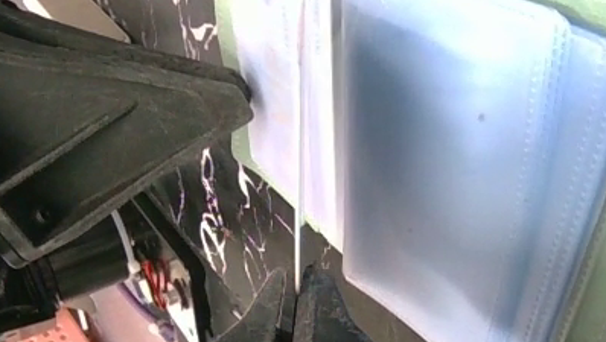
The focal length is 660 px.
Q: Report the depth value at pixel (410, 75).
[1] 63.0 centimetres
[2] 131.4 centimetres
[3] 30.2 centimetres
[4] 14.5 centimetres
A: 4
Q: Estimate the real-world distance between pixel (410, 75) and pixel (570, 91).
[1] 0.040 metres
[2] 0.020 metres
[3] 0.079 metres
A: 1
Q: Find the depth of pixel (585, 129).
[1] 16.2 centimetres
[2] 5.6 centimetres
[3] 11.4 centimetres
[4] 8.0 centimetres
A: 3
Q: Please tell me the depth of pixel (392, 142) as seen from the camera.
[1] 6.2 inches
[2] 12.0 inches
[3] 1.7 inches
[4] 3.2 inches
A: 1
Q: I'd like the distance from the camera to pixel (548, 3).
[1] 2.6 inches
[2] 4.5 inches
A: 2
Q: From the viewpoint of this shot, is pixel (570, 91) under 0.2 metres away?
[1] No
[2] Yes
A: 2
